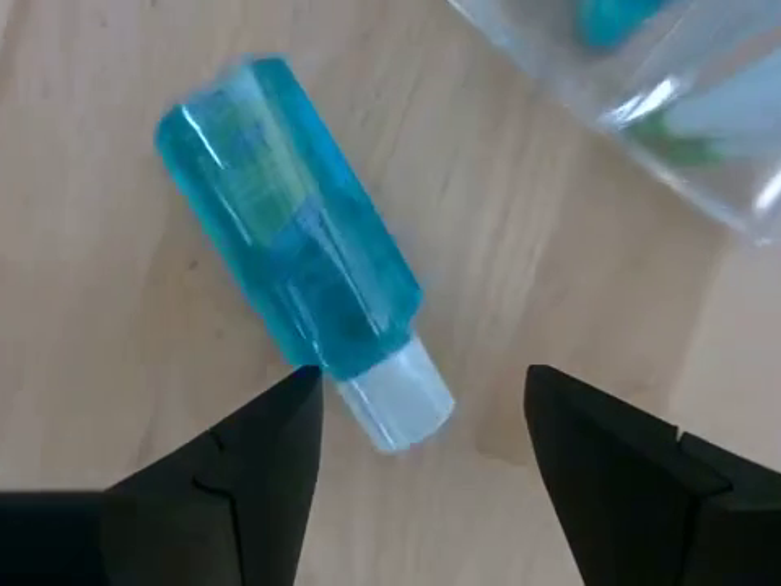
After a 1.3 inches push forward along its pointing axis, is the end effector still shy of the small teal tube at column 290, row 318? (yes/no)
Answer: no
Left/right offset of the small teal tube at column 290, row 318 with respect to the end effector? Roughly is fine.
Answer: left 3 centimeters
